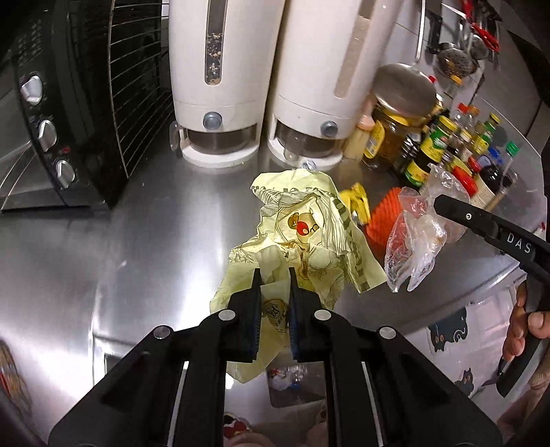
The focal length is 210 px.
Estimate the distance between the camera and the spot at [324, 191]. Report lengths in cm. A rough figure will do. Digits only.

13

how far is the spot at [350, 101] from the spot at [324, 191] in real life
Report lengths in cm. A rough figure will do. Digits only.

22

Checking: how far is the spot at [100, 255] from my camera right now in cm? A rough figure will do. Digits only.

21

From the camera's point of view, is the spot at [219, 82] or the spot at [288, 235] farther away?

spot at [219, 82]

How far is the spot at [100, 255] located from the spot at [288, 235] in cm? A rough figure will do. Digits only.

26

